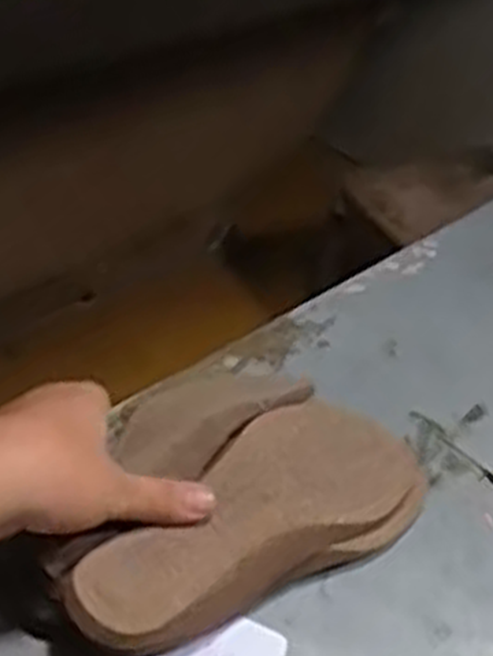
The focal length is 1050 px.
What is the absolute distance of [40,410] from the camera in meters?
0.533

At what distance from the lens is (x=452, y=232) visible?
0.958 metres

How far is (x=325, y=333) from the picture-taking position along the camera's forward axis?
2.725 feet

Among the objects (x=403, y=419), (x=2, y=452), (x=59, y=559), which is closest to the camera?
(x=2, y=452)

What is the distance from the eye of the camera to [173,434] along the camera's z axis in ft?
2.113

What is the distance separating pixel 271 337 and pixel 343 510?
0.221 meters

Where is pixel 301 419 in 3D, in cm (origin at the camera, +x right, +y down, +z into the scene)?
(3.4, 5.7, 66.5)

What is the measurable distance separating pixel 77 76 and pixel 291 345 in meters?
0.627

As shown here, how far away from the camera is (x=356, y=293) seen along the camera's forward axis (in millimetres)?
878

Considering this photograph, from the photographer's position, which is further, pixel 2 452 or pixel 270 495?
pixel 270 495

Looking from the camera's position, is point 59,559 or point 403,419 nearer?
point 59,559

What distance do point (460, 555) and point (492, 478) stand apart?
7.8 cm

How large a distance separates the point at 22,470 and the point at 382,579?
25.4 cm

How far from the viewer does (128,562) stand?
564mm

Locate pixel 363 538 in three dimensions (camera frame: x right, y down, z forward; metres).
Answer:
(0.069, 0.125, 0.633)

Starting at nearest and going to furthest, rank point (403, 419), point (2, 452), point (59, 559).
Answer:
point (2, 452), point (59, 559), point (403, 419)

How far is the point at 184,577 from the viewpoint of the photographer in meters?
0.563

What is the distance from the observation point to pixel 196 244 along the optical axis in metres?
1.630

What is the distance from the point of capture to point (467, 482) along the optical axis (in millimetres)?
720

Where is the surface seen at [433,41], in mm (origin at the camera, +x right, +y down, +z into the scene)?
(313, -481, 1797)

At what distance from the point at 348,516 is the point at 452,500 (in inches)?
3.99

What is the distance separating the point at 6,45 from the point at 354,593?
799mm
